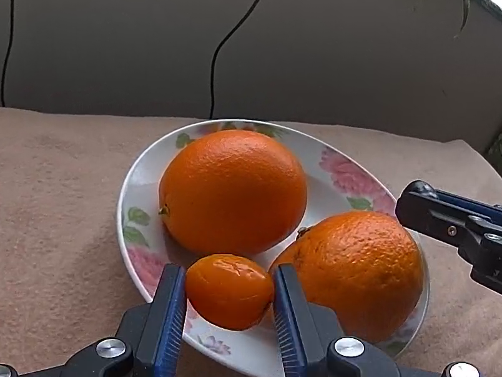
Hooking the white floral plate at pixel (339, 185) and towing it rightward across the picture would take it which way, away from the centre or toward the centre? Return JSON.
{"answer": "away from the centre"}
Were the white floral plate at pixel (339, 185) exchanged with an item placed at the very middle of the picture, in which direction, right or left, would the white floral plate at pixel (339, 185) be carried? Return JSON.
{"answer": "left"}
